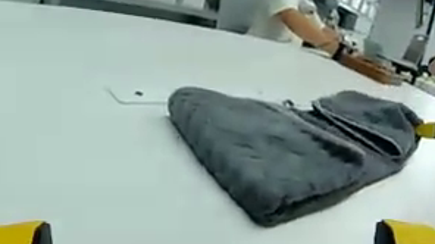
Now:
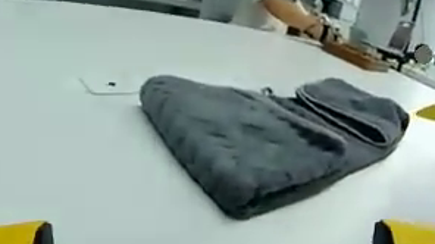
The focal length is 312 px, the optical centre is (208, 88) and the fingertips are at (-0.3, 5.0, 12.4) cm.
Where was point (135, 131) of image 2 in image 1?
[163, 141]
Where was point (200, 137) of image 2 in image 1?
[228, 148]
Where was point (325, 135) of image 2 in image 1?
[345, 148]
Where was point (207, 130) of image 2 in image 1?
[234, 140]
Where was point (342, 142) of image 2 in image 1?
[361, 154]
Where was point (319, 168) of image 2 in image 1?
[340, 179]
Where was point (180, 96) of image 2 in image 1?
[207, 107]
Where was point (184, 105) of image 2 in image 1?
[211, 116]
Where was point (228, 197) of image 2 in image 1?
[257, 205]
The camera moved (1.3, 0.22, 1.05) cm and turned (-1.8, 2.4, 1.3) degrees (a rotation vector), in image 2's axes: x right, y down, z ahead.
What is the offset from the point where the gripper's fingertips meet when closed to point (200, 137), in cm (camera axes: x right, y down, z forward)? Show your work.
Same point in image 1: (228, 148)
Lens distortion: small
With the camera's turn undone = (228, 148) rotated by (1.8, -2.4, -1.3) degrees = (216, 137)
Disparity in x = 216 - 200 = 16 px
Pixels from centre = 216 - 208 = 8 px
Depth = (focal length * move right - pixels from centre * move ahead) / disparity = (312 * 1.3 - 8 * 1.05) / 16 = (405.6 - 8.4) / 16 = 397.2 / 16 = 24.8 cm
Right of the camera = (x - centre x) * depth / focal length = (200 - 208) * 24.8 / 312 = -0.6 cm
Down from the camera = (y - centre y) * depth / focal length = (137 - 88) * 24.8 / 312 = 3.9 cm
From the fingertips = (right, down, depth) - fingertips = (-0.6, 3.9, 24.8) - (-0.3, 5.0, 12.4) = (-0.3, -1.1, 12.4) cm
Between the fingers? no
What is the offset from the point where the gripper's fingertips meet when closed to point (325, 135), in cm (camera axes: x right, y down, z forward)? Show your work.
Same point in image 1: (345, 148)
Lens distortion: too large to triangulate
Depth by eye: about 28.8 cm
Right of the camera: about 11.4 cm
Down from the camera: about 4.6 cm
From the fingertips = (right, down, depth) - fingertips = (11.4, 4.6, 28.8) - (-0.3, 5.0, 12.4) = (11.7, -0.4, 16.4) cm
Between the fingers? no
